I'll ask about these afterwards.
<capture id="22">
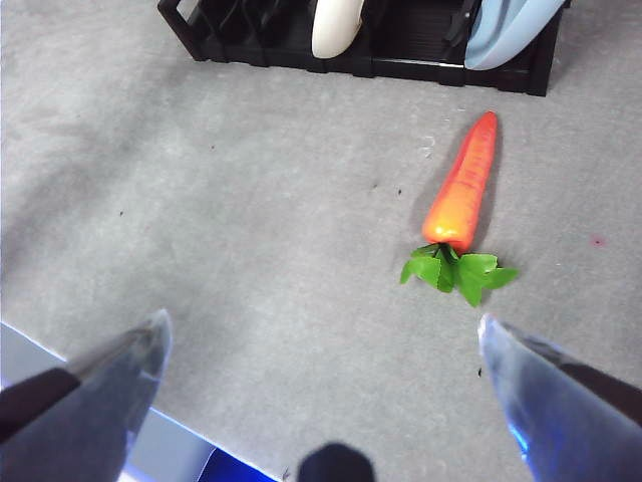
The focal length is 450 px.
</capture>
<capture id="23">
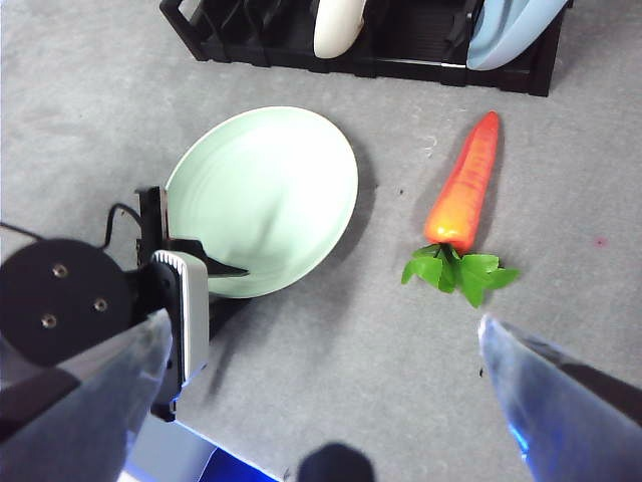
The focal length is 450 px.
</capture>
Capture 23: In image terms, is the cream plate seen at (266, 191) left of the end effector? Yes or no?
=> Yes
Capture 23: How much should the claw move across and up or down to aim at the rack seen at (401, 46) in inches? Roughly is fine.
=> right by 3 and up by 3
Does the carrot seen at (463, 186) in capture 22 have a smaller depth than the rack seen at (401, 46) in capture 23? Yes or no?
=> Yes
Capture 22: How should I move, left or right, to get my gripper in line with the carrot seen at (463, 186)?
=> right
